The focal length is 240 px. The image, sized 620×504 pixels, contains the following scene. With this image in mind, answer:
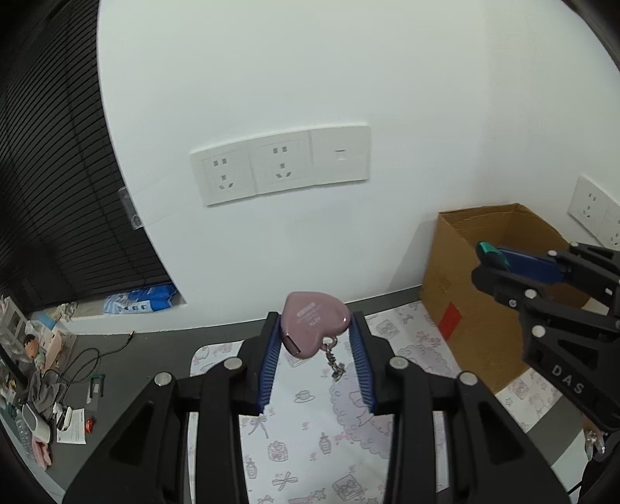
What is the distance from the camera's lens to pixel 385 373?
0.238ft

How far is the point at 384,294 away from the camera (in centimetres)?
54.0

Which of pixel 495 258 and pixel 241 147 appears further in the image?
pixel 241 147

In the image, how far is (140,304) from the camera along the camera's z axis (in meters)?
0.417

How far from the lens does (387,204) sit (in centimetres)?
39.0

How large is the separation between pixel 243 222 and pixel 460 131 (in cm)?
40.5

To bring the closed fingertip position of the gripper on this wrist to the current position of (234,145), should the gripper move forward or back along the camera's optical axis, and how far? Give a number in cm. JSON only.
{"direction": "forward", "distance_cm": 15.3}

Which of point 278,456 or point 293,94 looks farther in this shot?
point 278,456

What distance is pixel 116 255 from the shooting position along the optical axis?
0.387 metres

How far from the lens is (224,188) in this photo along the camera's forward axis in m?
0.319

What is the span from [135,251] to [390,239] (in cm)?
52.0

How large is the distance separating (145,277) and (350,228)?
0.459m

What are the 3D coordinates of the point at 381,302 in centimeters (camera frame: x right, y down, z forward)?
(15.0, 10.5, 52.1)

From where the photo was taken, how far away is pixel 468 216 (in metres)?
0.403

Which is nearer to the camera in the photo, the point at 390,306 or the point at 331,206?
the point at 331,206

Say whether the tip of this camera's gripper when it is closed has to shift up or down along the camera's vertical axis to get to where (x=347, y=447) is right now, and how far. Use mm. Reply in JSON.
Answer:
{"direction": "down", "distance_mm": 272}

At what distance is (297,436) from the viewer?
31.1 centimetres

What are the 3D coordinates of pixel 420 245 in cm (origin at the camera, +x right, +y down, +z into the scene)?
(22.0, -2.4, 46.5)

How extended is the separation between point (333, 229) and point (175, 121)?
306 mm

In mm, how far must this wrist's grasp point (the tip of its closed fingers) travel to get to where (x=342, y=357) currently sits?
339

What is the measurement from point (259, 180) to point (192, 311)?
1.092ft

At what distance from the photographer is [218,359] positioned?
17.19 inches

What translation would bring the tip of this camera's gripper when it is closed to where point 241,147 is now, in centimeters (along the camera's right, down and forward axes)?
(-9.9, -18.3, 15.7)

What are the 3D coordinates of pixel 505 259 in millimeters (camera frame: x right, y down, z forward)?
(126, 2, 121)

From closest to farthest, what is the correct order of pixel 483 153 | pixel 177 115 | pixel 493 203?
1. pixel 177 115
2. pixel 483 153
3. pixel 493 203

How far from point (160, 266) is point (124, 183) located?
8.11 inches

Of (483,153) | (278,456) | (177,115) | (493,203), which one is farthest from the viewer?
(493,203)
